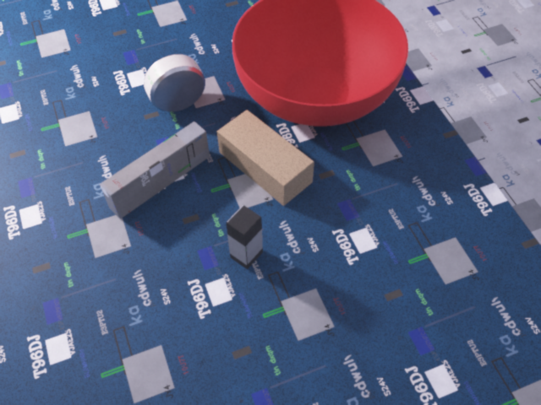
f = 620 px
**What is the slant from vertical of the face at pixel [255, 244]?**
About 0 degrees.

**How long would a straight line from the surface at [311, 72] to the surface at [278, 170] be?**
About 0.23 meters.

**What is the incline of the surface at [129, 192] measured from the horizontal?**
About 90 degrees.

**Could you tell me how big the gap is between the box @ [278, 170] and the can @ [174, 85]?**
About 0.09 meters.

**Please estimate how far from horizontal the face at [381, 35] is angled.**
About 67 degrees.

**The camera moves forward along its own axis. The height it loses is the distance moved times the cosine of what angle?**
About 34 degrees.

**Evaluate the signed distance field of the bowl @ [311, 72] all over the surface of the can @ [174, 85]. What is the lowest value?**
About 0.05 meters.

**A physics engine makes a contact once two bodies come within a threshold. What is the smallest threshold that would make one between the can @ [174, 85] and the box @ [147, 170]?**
About 0.07 meters.

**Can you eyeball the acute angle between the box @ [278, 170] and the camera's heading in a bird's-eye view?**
About 44 degrees.

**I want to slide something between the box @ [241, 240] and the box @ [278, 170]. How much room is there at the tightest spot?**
About 0.07 meters.

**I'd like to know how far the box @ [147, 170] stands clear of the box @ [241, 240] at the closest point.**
About 0.14 meters.

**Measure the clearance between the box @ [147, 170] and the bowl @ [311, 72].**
About 0.08 meters.

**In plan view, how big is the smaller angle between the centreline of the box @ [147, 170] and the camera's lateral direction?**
About 43 degrees.

